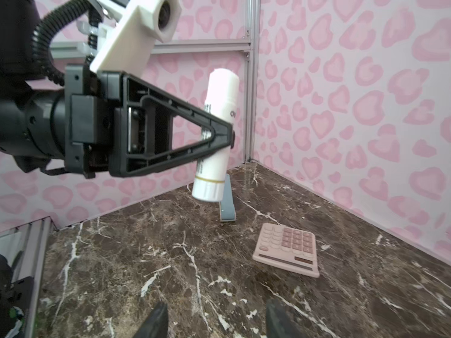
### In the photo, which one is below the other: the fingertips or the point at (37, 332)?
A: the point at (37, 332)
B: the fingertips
A

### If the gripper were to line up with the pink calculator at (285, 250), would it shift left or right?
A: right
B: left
A

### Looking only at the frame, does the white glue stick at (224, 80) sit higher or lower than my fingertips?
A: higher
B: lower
A

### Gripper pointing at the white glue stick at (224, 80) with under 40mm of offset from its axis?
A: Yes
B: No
B

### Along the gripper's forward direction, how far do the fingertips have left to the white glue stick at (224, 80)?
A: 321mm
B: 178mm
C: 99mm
C

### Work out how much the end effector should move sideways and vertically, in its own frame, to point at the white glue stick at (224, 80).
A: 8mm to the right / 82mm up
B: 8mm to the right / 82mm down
A

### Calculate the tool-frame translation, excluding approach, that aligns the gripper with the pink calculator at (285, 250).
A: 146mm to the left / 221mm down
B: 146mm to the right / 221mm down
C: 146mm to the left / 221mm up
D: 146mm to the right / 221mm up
B

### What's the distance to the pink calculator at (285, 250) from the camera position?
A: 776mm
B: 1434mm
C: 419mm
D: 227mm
C

